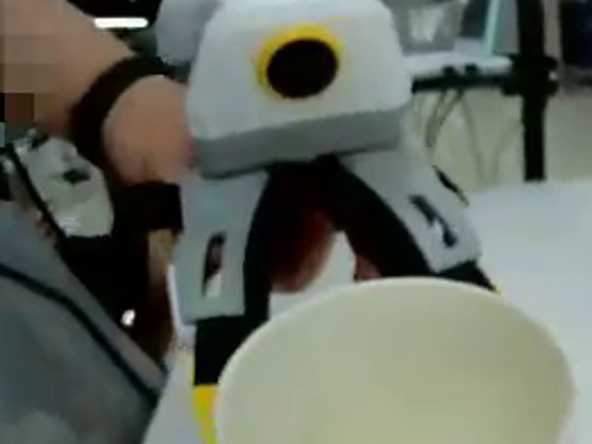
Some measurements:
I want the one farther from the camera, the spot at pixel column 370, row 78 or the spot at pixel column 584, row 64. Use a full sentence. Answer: When the spot at pixel column 370, row 78 and the spot at pixel column 584, row 64 are compared by camera distance, the farther is the spot at pixel column 584, row 64.
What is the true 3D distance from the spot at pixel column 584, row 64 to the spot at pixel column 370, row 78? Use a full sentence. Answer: In the real scene, the spot at pixel column 584, row 64 and the spot at pixel column 370, row 78 are separated by 233.8 inches, point to point.
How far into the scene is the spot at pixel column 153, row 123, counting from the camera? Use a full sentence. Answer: The distance from the camera to the spot at pixel column 153, row 123 comes out to 9.1 inches.
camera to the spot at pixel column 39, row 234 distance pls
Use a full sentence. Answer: From where the picture was taken, the spot at pixel column 39, row 234 is about 11.4 inches away.
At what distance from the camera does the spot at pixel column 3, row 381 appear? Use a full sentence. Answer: Looking through the camera, the spot at pixel column 3, row 381 is about 8.6 inches away.
